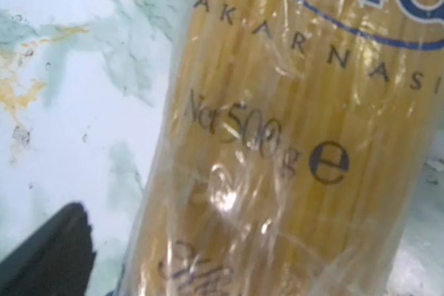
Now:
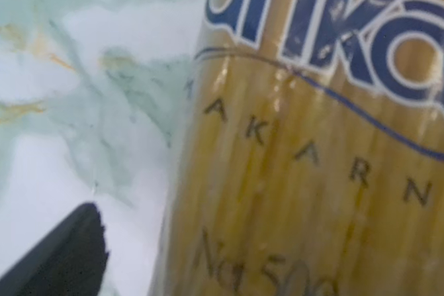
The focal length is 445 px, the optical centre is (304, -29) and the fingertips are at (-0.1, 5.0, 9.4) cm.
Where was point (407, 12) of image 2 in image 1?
out of view
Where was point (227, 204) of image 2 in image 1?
[208, 70]
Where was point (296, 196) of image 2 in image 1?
[254, 60]
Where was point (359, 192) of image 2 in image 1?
[298, 57]
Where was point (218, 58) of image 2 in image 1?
out of view
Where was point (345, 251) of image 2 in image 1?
[289, 101]
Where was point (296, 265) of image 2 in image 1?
[253, 110]
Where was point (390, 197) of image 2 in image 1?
[319, 60]
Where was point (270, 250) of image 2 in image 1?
[235, 100]
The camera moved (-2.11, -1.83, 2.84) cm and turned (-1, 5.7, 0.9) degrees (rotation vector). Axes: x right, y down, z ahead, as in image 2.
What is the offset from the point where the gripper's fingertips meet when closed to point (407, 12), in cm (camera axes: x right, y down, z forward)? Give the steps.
In image 1: out of view, so can't triangulate
Depth by eye ≈ 7.6 cm
Right of the camera = (x - centre x) × depth / focal length = (407 - 304) × 7.6 / 445 = 1.8 cm
Down from the camera = (y - centre y) × depth / focal length = (12 - (-29)) × 7.6 / 445 = 0.7 cm
Offset = (right, down, depth) - fingertips = (1.8, 0.7, 7.6) - (-0.1, 5.0, 9.4) = (1.9, -4.3, -1.8) cm
If I closed now, would that point be between the fingertips? no
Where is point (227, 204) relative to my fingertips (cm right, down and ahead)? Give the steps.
In image 1: (208, 70)
Lens distortion: small
Without the rotation = (208, 70) rotated by (1, -5.7, -0.9) degrees = (163, 66)
Disparity in y = 66 - 204 = -138 px
Pixels from centre = 66 - (-29) = 95 px
Depth = (focal length × move down - pixels from centre × move ahead) / disparity = (445 × (-1.83) - 95 × 2.84) / (-138) = (-814.35 - 269.8) / (-138) = -1084.15 / (-138) = 7.9 cm
Right of the camera ≈ -1.4 cm
Down from the camera ≈ 3.9 cm
Offset = (right, down, depth) - fingertips = (-1.4, 3.9, 7.9) - (-0.1, 5.0, 9.4) = (-1.3, -1.1, -1.5) cm
If I closed now, would that point be between the fingertips? maybe
